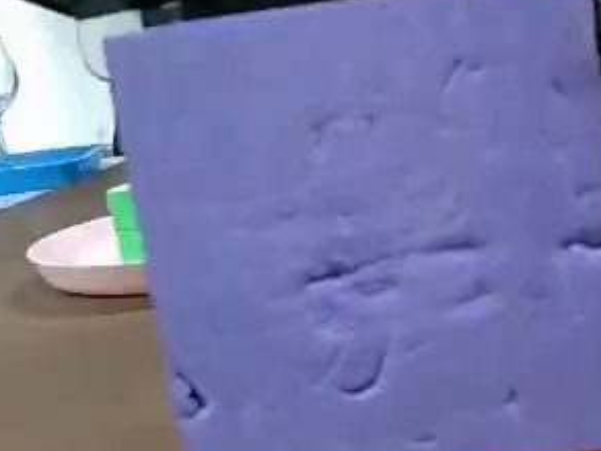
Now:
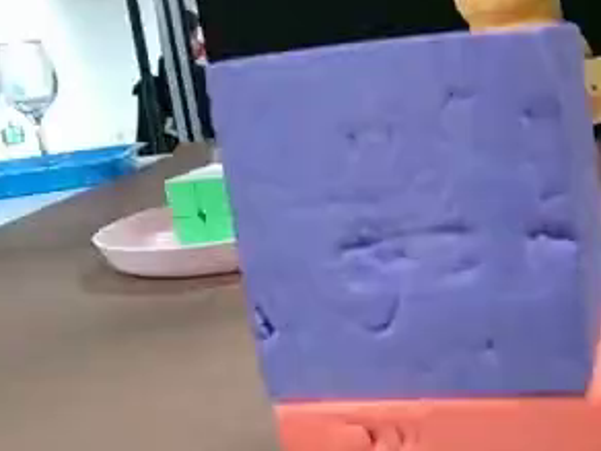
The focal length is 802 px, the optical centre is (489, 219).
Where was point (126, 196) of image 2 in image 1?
[82, 202]
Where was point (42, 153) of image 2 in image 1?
[0, 153]
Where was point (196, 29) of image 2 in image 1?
hidden
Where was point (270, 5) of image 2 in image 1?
[243, 2]
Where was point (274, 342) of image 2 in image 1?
moved
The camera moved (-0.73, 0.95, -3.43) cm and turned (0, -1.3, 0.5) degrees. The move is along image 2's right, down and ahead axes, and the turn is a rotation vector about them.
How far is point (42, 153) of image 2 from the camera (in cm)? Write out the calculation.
Same point in image 1: (0, 153)
Lens distortion: small
Without the rotation = (0, 153) rotated by (0, 1.3, -0.5) degrees = (24, 158)
Disparity in x = 24 - 42 = -18 px
Pixels from centre = 24 - 489 = -465 px
Depth = (focal length * move right - pixels from centre * move ahead) / disparity = (802 * (-0.73) - (-465) * (-3.43)) / (-18) = (-585.46 - 1594.95) / (-18) = -2180.41 / (-18) = 121.1 cm
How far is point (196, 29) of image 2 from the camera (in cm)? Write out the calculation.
Same point in image 1: hidden, so can't triangulate
Depth ≈ 133.3 cm
